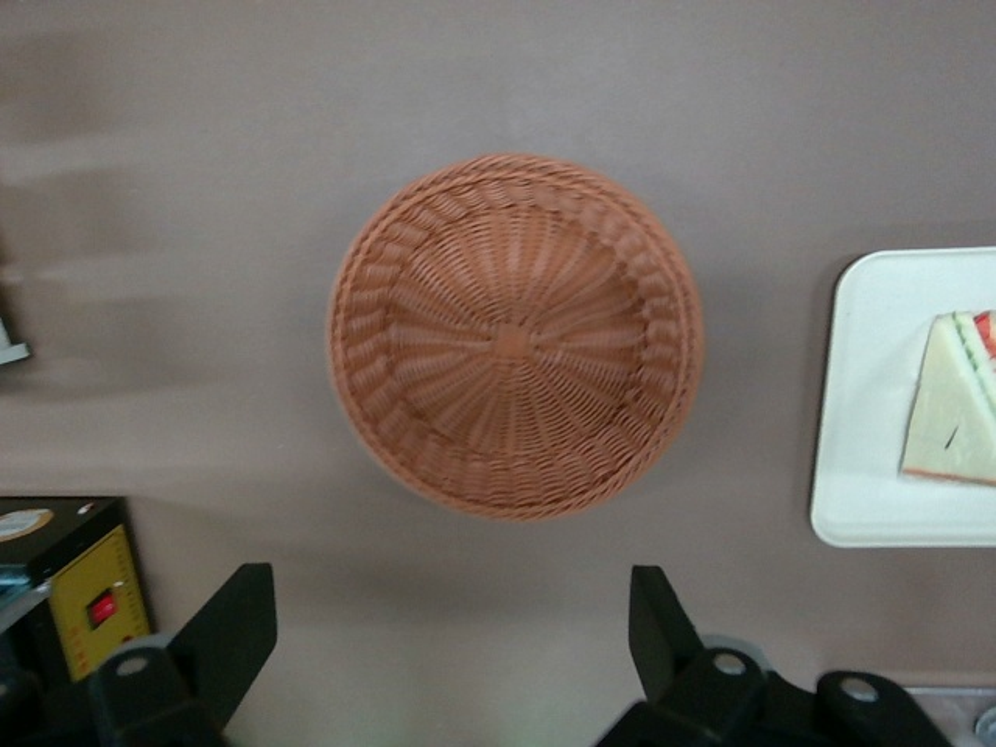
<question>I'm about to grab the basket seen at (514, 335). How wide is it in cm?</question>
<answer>28.9</answer>
